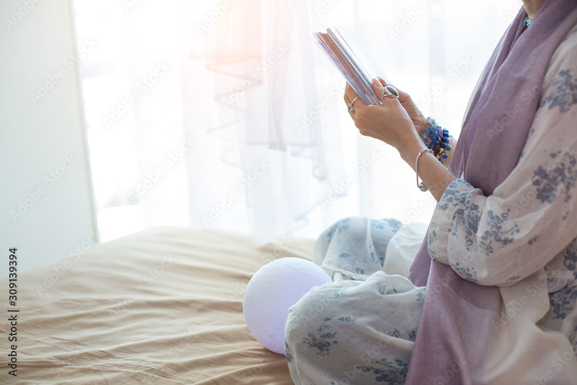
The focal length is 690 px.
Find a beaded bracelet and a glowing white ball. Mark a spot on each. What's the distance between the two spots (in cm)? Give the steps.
Beaded bracelet: at (437, 140), depth ≈ 110.1 cm
Glowing white ball: at (278, 297), depth ≈ 96.6 cm
Offset in the image plane ≈ 34.3 cm
Depth offset = 110.1 - 96.6 = 13.5 cm
Distance = √(offset in the image plane² + depth offset²) = √(34.3² + 13.5²) = 36.9 cm
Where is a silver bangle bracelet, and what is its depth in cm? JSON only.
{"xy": [416, 169], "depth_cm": 90.3}
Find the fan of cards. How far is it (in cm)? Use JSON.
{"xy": [346, 63], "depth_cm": 95.3}
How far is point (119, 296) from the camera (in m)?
1.17
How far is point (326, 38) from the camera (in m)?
0.95
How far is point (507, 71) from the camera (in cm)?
83.6
